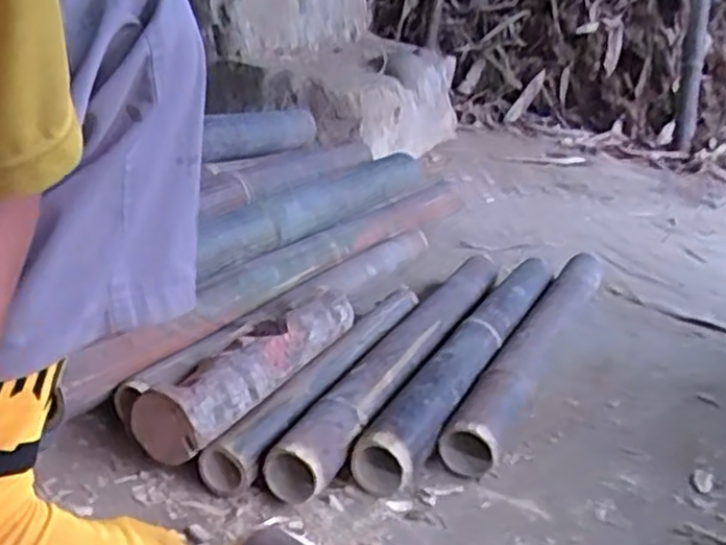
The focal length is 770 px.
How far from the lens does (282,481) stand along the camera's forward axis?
68.0 centimetres

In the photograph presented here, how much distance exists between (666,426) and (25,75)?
80.8 centimetres

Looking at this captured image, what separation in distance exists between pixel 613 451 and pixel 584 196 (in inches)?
55.53

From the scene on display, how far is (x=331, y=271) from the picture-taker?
3.579 feet

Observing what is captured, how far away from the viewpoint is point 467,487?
73.8cm

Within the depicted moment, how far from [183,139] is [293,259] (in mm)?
525

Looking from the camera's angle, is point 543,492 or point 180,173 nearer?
point 180,173

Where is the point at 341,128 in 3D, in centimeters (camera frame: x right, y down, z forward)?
(-5.0, -33.0, 176.4)

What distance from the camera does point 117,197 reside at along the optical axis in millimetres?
495

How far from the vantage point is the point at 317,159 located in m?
1.285

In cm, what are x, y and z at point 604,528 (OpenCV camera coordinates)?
(21.9, 23.3, 71.1)

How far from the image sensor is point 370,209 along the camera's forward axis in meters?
1.330

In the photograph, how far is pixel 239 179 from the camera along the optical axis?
1118 mm

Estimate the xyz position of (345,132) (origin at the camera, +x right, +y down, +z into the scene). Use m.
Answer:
(-0.040, -0.323, 1.765)

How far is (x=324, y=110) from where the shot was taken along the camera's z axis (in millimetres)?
1760

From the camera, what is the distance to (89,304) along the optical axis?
52.2cm

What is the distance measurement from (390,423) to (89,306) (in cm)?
31.1

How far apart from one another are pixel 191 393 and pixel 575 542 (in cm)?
36.0

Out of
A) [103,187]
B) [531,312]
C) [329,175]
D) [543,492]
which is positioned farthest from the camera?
[329,175]

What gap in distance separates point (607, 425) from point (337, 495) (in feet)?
1.182

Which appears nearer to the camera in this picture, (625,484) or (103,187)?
(103,187)

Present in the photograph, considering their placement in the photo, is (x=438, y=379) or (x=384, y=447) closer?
(x=384, y=447)

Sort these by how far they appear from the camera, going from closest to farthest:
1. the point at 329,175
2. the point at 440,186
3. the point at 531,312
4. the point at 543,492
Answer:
the point at 543,492 < the point at 531,312 < the point at 329,175 < the point at 440,186
